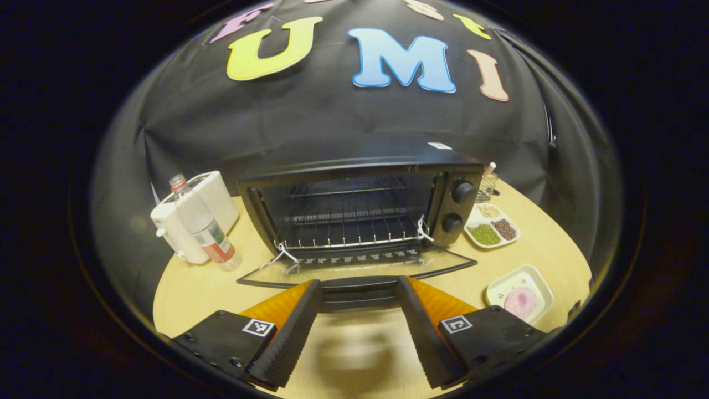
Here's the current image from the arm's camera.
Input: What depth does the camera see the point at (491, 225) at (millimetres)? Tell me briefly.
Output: Measured from the camera, the point at (491, 225) is 321 millimetres away.
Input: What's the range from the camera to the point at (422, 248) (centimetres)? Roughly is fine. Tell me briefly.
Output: Along the camera's viewing axis, the point at (422, 248) is 30 centimetres out.
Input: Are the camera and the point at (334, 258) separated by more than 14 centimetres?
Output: Yes
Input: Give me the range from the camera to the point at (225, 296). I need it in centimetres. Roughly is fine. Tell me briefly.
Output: From the viewpoint of this photo, the point at (225, 296) is 22 centimetres away.
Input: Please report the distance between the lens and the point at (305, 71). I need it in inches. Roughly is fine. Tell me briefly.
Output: From the lens, the point at (305, 71) is about 15 inches away.
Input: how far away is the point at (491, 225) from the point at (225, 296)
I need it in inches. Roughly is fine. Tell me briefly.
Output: Measured in 3D, the distance from the point at (225, 296) to the point at (491, 225) is 23 inches.
